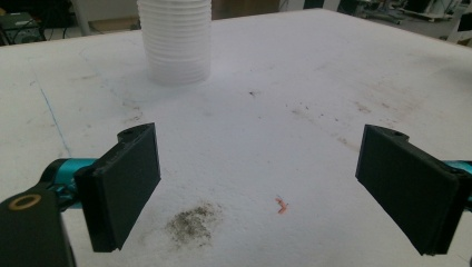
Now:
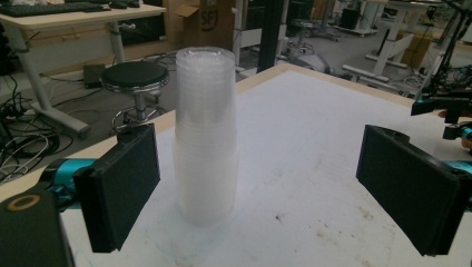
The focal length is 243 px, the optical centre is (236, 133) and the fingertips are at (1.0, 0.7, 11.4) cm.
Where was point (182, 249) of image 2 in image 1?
[134, 96]
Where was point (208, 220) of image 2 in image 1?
[173, 83]
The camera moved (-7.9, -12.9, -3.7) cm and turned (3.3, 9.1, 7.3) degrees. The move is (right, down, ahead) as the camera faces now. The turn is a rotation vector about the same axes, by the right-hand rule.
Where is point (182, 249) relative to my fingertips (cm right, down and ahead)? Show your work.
In image 1: (134, 96)
Lens distortion: small
With the camera's turn undone = (134, 96) rotated by (-3.3, -9.1, -7.3) degrees = (82, 125)
Parallax in y = 125 − 249 = -124 px
Pixels from centre = 125 − 133 = -8 px
Depth = (focal length × move down − pixels from centre × move ahead) / parallax = (243 × (-12.9) − (-8) × (-3.7)) / (-124) = (-3134.7 − 29.6) / (-124) = -3164.3 / (-124) = 25.5 cm
Right of the camera ≈ -5.8 cm
Down from the camera ≈ 12.3 cm
From the fingertips = (right, down, depth) − fingertips = (-5.8, 12.3, 25.5) − (1.0, 0.7, 11.4) = (-6.8, 11.6, 14.1) cm
If I closed now, would that point be between the fingertips? no
